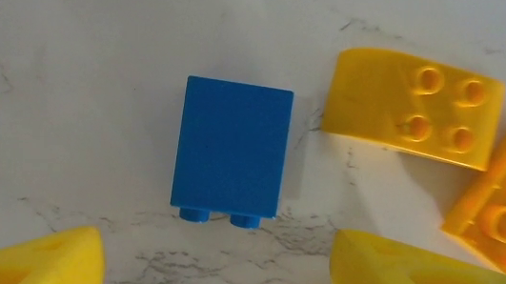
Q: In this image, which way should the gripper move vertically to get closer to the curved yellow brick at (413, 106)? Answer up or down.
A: up
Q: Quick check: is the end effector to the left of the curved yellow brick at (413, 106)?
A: yes
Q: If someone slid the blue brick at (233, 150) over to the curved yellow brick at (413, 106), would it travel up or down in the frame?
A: up
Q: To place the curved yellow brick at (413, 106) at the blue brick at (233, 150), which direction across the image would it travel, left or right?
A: left
